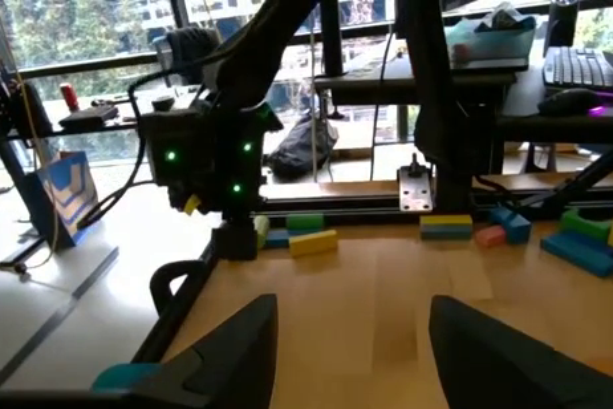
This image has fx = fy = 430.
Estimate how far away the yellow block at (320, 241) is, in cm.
63.6
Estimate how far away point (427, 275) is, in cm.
57.0
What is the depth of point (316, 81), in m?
1.05
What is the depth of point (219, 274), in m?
0.63
